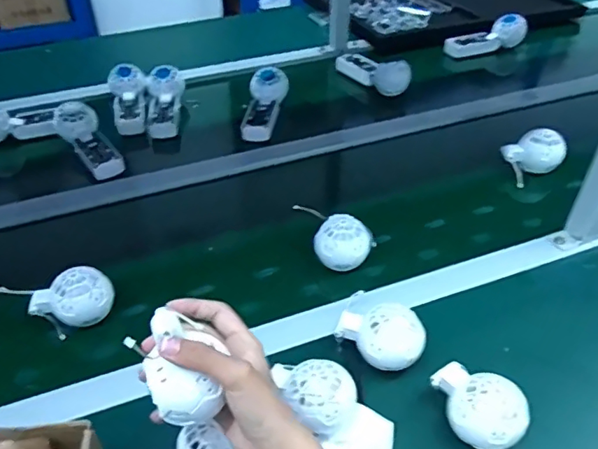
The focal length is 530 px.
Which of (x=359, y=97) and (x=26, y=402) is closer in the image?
(x=26, y=402)

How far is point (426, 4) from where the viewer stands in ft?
4.226

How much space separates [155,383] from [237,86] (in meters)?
0.832

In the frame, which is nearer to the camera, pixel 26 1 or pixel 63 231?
pixel 63 231

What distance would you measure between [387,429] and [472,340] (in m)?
0.139

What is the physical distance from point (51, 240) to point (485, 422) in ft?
1.976

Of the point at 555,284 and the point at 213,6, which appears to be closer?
the point at 555,284

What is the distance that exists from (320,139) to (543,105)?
1.247ft

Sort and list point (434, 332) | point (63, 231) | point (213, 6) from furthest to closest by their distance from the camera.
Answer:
point (213, 6) > point (63, 231) > point (434, 332)

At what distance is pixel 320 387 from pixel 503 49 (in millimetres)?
927

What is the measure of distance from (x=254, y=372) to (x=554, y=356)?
33.9 centimetres

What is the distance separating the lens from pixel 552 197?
2.669ft

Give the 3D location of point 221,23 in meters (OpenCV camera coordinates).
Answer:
(-0.267, -0.681, 1.889)

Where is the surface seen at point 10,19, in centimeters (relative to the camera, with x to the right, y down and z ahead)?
(-115.8, -81.7, 219.5)

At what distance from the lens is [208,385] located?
1.140 ft

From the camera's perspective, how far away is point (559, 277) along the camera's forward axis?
1.982 ft

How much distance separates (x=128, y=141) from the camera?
951mm

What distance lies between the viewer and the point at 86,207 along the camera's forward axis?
0.753m

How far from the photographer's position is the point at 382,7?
1.279 metres

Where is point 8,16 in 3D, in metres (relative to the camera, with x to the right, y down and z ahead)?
(-1.158, -0.820, 2.174)

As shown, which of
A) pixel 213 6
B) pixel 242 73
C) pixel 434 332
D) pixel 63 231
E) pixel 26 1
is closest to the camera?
pixel 434 332

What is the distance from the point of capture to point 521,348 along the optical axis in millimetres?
533

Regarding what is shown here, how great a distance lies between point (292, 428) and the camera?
34.0cm
